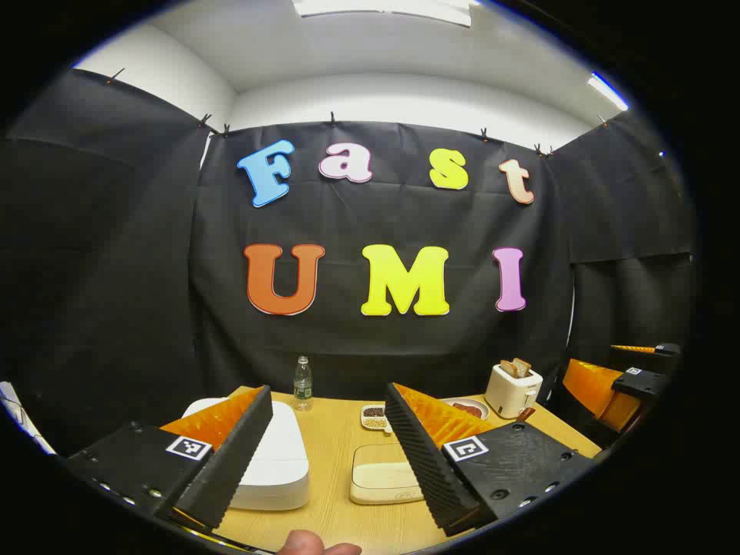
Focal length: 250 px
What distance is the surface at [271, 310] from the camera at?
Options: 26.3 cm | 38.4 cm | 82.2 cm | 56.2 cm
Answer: 82.2 cm
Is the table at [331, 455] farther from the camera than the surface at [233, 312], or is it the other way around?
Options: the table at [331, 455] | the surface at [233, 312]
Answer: the surface at [233, 312]
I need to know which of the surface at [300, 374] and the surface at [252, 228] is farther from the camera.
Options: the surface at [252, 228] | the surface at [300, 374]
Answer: the surface at [252, 228]
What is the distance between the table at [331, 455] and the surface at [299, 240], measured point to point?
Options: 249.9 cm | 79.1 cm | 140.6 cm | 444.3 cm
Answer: 79.1 cm
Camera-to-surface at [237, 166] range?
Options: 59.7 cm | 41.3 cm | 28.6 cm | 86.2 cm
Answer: 86.2 cm
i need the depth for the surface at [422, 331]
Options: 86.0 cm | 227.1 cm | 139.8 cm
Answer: 86.0 cm
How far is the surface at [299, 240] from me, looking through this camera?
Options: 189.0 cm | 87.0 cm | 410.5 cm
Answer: 87.0 cm
